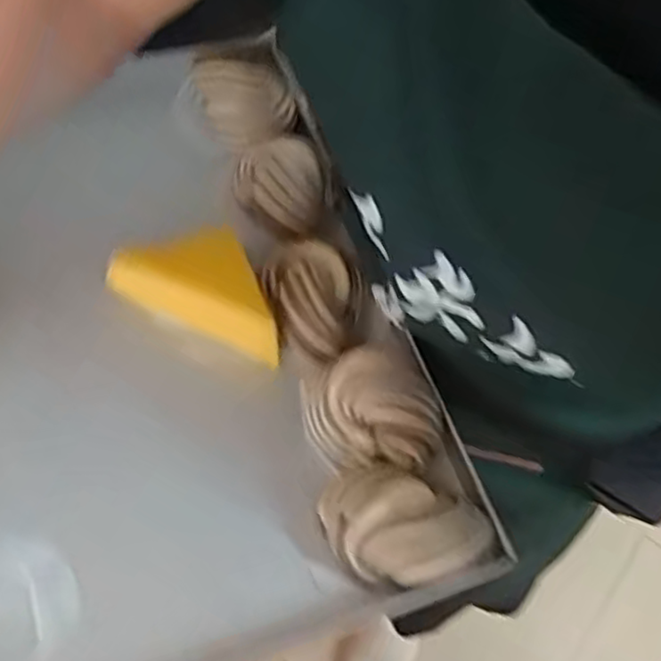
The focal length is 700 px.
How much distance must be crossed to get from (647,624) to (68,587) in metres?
1.158

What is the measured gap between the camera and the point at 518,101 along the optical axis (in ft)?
0.831

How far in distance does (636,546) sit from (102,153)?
1.182m

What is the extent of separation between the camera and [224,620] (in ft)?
1.324

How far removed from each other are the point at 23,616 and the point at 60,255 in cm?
24.0

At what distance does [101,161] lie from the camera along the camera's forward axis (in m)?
0.508

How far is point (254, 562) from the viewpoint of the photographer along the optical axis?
0.428 m

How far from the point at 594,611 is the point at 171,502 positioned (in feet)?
3.480

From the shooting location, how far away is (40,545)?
0.410 m

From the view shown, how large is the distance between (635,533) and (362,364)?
1.071 m

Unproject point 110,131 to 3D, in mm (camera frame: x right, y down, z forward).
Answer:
(-162, -146, 511)

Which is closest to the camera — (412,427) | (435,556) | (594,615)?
(435,556)

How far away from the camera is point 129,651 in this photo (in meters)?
0.381

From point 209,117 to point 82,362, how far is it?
0.729 ft

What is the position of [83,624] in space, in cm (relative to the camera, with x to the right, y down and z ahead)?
(-13.7, 16.3, 38.5)

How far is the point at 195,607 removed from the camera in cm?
40.6

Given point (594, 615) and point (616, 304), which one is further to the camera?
point (594, 615)

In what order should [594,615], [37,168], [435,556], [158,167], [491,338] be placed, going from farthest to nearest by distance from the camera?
1. [594,615]
2. [158,167]
3. [37,168]
4. [435,556]
5. [491,338]

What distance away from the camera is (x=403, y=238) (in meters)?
0.318

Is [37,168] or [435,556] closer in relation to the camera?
[435,556]

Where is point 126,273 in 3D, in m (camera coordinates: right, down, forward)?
(-0.136, -0.038, 0.462)

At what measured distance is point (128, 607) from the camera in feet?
1.303

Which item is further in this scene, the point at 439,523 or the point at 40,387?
the point at 40,387
